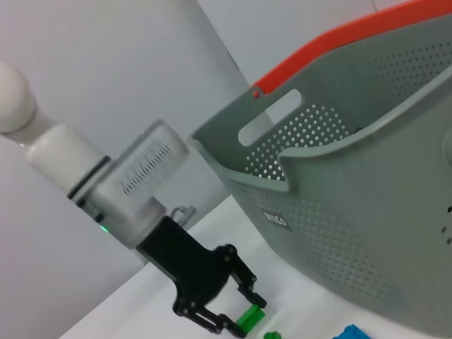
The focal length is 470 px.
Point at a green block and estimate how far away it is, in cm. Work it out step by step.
Pixel: (250, 317)
Endpoints: (241, 328), (260, 307)
Span in the image = √((260 − 241)² + (328 − 307)²) = 28 px
True span ≈ 3.0 cm
Depth = focal length × true span / span in the image = 470 × 3.0 / 28 = 50.4 cm
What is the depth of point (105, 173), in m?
0.434
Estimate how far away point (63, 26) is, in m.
0.772
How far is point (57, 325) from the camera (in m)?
0.833
